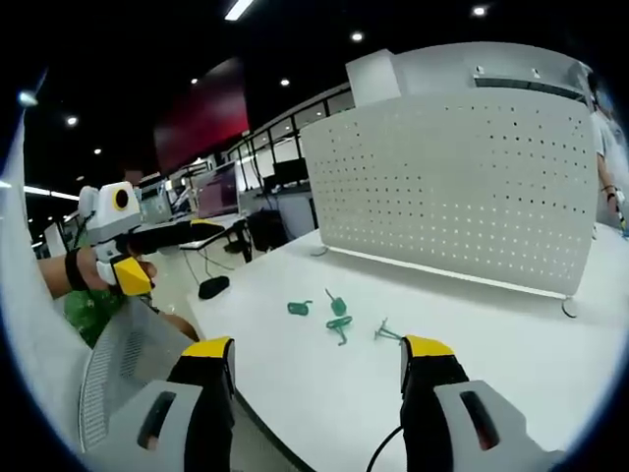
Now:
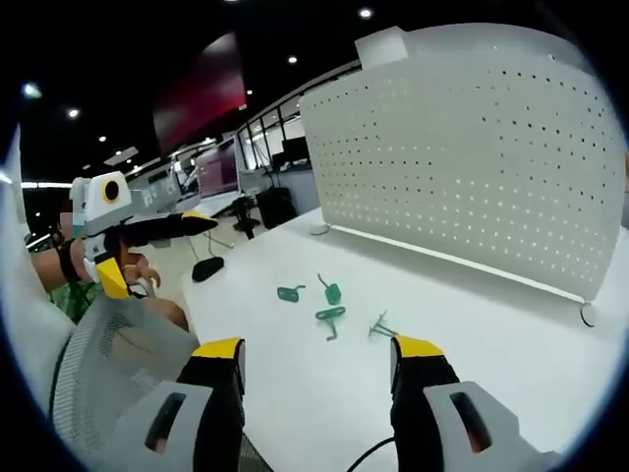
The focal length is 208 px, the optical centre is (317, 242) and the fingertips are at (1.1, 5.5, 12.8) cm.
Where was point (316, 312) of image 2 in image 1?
[327, 321]
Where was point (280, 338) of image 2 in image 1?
[294, 347]
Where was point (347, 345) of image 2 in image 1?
[356, 348]
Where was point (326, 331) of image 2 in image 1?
[336, 338]
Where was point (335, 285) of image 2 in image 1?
[340, 299]
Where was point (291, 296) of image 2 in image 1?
[301, 310]
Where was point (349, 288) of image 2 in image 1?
[353, 301]
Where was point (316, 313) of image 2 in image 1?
[327, 322]
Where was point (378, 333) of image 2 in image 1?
[383, 336]
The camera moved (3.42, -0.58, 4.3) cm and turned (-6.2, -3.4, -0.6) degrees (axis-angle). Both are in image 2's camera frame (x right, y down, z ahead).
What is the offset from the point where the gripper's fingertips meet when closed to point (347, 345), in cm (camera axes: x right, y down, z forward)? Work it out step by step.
In image 1: (356, 348)
Lens distortion: too large to triangulate
Depth ≈ 24.4 cm
Right of the camera ≈ 3.8 cm
Down from the camera ≈ 13.3 cm
From the fingertips = (right, down, depth) - fingertips = (3.8, 13.3, 24.4) - (1.1, 5.5, 12.8) = (2.7, 7.8, 11.6) cm
Between the fingers? no
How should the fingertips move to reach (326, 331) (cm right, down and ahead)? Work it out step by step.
In image 1: (336, 338)
Lens distortion: small
Corrected for the turn = (336, 338) rotated by (6.2, 3.4, 0.6) degrees = (347, 313)
Parallax in x = 347 - 326 = 21 px
Pixels from centre = 347 - 317 = 30 px
Depth = (focal length × move right - pixels from centre × move ahead) / parallax = (208 × 3.42 - 30 × 4.3) / 21 = (711.36 - 129) / 21 = 582.36 / 21 = 27.7 cm
Right of the camera ≈ 1.3 cm
Down from the camera ≈ 12.7 cm
From the fingertips = (right, down, depth) - fingertips = (1.3, 12.7, 27.7) - (1.1, 5.5, 12.8) = (0.2, 7.2, 14.9) cm
Between the fingers? no
